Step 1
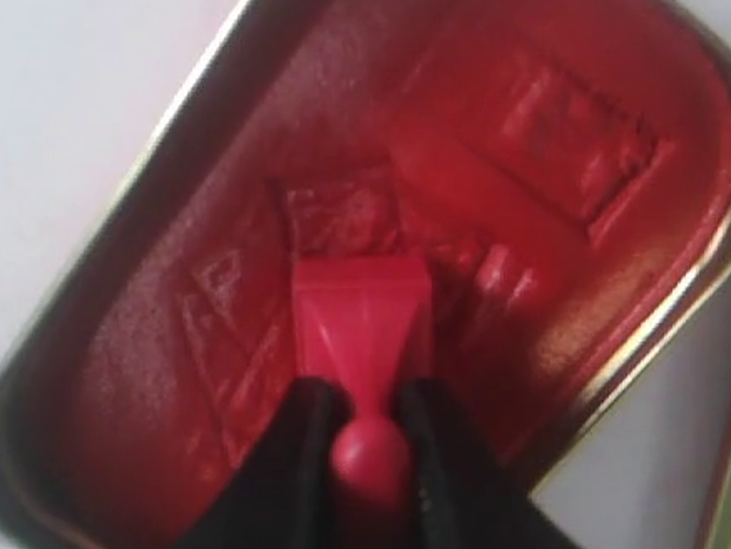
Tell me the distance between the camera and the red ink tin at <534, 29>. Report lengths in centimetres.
12.5 centimeters
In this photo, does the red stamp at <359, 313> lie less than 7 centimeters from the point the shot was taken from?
no
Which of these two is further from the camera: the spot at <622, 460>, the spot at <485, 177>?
the spot at <622, 460>
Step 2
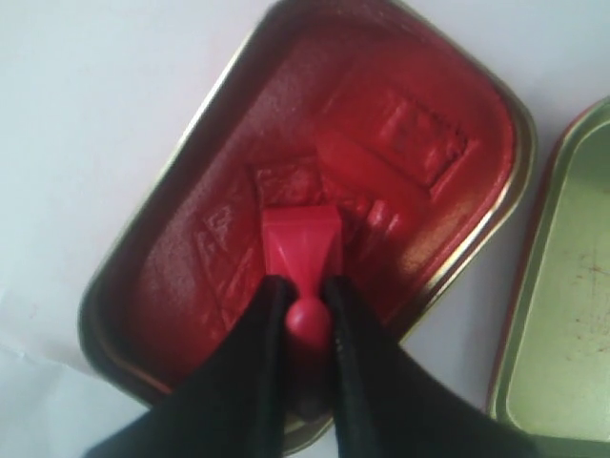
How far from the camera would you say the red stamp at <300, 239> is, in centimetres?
10.9 centimeters
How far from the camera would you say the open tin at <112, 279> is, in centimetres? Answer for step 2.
13.3 centimeters
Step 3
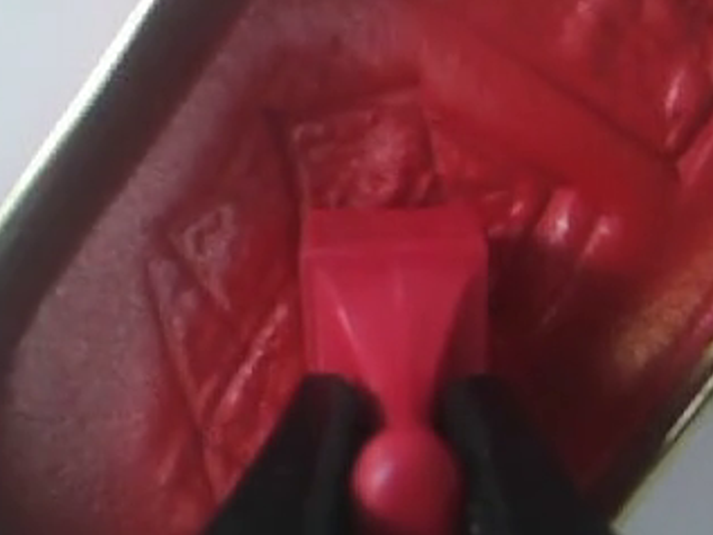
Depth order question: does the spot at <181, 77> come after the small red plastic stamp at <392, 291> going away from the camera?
yes
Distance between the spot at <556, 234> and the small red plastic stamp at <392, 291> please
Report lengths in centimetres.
4.2 centimeters
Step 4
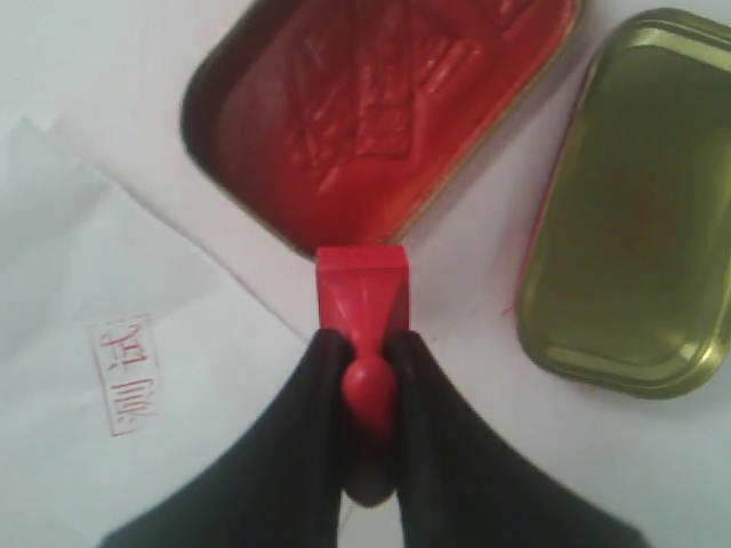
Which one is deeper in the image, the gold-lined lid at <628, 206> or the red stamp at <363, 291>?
the gold-lined lid
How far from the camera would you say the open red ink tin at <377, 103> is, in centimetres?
19.1 centimeters
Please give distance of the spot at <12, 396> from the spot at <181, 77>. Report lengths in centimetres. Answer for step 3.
4.9 centimeters
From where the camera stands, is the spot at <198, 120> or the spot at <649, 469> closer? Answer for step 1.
the spot at <198, 120>
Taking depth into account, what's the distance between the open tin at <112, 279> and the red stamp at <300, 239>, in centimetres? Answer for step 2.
5.9 centimeters
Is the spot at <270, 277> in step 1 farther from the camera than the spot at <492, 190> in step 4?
no
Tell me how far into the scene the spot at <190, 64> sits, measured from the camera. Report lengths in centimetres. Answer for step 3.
14.6 centimeters
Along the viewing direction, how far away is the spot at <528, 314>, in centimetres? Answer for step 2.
14.6 centimeters
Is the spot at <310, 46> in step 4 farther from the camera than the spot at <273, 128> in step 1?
yes
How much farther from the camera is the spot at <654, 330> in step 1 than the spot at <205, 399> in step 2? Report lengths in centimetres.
5.8 centimeters
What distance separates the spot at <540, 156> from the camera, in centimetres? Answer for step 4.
20.7 centimeters
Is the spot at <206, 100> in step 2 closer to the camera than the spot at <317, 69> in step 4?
yes
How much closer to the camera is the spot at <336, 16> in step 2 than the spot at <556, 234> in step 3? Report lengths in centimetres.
2.5 centimeters
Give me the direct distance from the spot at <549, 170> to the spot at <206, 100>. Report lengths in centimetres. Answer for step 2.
9.8 centimeters
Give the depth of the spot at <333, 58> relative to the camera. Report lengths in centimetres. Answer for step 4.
19.0 centimeters
